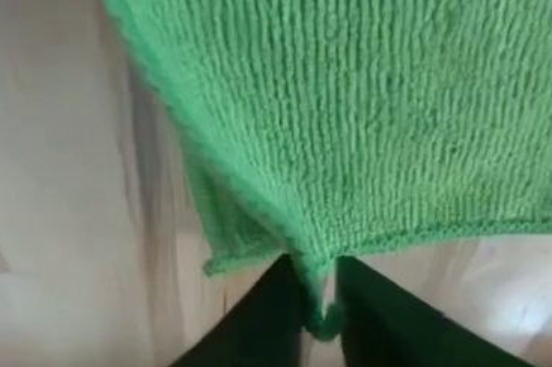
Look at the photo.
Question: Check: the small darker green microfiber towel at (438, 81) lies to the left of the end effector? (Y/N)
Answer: N

